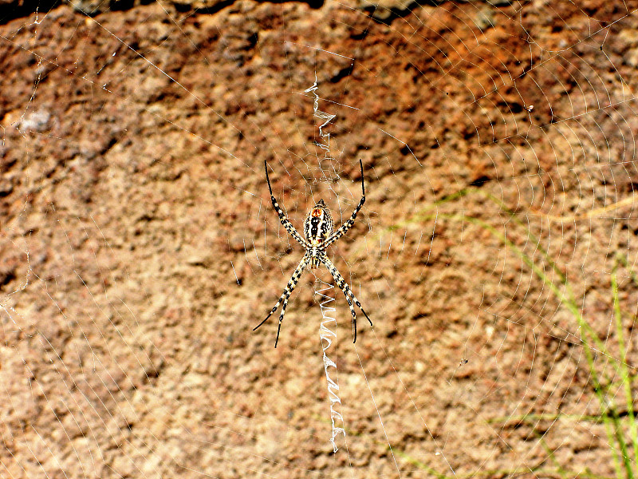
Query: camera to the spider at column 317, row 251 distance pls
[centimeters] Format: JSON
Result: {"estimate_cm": 14.1}
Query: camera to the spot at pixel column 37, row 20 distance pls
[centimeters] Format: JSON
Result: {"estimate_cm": 13.0}
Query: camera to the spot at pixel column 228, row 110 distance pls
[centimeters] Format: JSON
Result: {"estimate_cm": 12.8}
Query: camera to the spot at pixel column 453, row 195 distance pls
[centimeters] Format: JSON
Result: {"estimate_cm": 12.6}
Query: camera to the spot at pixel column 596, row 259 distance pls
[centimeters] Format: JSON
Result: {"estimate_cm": 12.7}
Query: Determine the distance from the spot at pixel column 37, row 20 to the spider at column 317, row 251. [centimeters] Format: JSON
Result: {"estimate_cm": 9.3}
